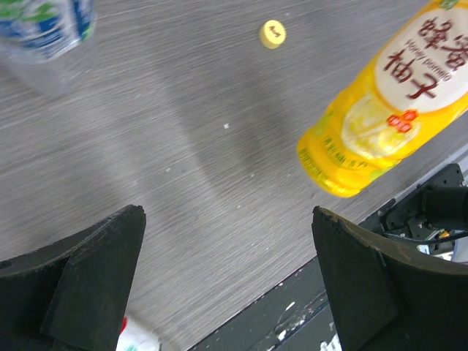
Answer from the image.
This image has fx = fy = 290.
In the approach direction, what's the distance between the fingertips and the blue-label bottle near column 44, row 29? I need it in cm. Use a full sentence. Moving straight along its axis, the tool tip reaches the level of the blue-label bottle near column 44, row 29 after 7.7 centimetres.
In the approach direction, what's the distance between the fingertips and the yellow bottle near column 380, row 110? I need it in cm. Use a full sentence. Moving straight along its axis, the tool tip reaches the level of the yellow bottle near column 380, row 110 after 6.6 centimetres.
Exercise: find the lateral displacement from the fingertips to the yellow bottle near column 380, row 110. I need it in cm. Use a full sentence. With respect to the gripper tips, the lateral displacement of the yellow bottle near column 380, row 110 is 9.7 centimetres right.
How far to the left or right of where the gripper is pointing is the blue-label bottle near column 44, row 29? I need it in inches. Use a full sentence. The side-to-side move that centers the gripper on the blue-label bottle near column 44, row 29 is 3.8 inches left.
